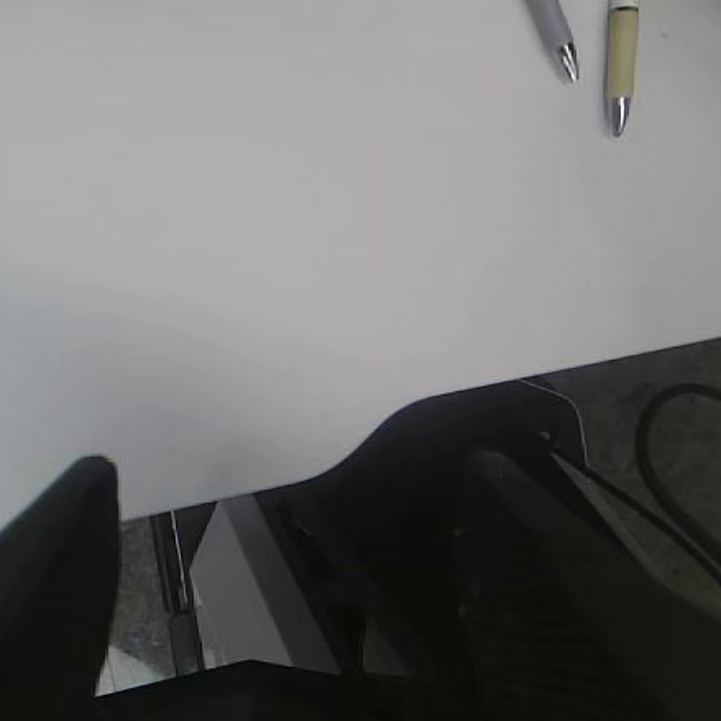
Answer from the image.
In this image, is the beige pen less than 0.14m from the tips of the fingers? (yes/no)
no
